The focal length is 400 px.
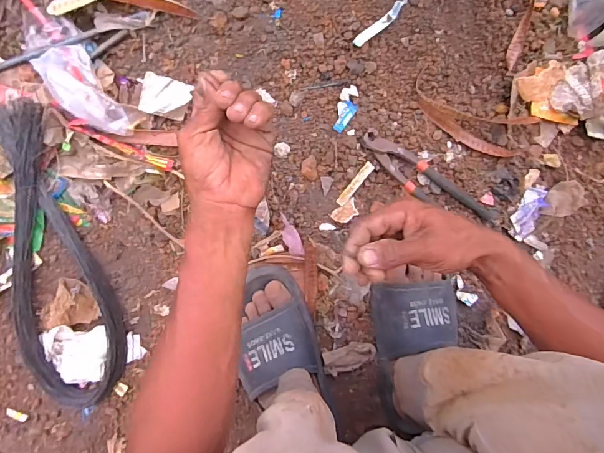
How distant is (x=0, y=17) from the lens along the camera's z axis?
0.481 m

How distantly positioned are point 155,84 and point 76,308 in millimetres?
311

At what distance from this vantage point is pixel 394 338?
531 millimetres

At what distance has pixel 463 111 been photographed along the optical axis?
0.544m

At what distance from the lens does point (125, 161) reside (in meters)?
0.496

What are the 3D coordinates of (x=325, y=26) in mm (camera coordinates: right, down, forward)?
(32, -269, 507)

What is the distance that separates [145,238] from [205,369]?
0.267m

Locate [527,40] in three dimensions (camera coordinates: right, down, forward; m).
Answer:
(0.323, -0.267, 0.532)

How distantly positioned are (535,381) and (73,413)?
59.0 cm

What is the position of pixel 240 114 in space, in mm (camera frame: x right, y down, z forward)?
(-49, -91, 313)

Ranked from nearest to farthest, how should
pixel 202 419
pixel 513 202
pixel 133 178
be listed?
pixel 202 419 → pixel 133 178 → pixel 513 202

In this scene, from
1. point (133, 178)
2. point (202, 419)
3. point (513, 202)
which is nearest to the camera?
point (202, 419)

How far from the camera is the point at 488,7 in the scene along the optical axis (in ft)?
1.720

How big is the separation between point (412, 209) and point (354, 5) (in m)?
0.327

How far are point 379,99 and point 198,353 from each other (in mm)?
397

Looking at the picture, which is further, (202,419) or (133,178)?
(133,178)

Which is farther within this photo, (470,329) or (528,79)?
(470,329)

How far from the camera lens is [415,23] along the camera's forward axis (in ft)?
1.691

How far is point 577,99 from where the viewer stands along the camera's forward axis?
531mm

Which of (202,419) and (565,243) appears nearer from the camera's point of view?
(202,419)

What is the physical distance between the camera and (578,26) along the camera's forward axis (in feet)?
1.768

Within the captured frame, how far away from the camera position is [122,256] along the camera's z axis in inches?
21.53

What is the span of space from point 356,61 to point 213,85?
272mm
